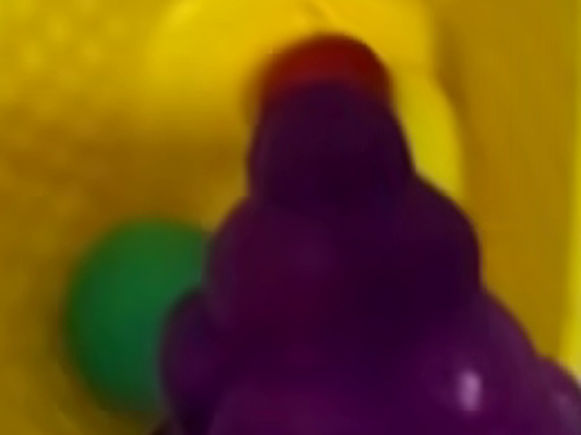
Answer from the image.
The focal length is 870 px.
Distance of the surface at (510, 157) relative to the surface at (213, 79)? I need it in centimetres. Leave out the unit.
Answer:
13
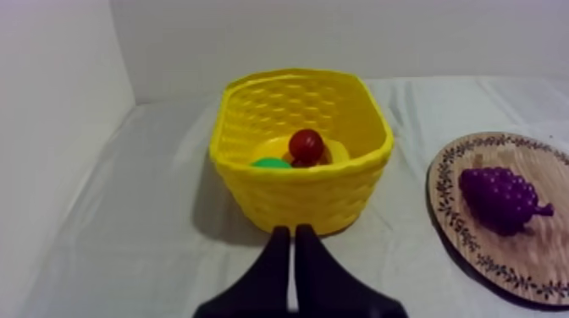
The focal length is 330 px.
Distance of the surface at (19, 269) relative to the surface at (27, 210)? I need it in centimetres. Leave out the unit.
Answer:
8
